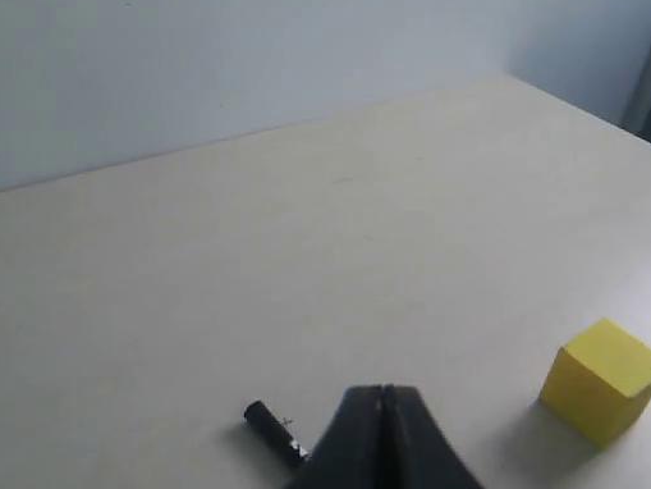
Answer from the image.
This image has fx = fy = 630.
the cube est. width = 74 millimeters
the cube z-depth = 446 millimeters
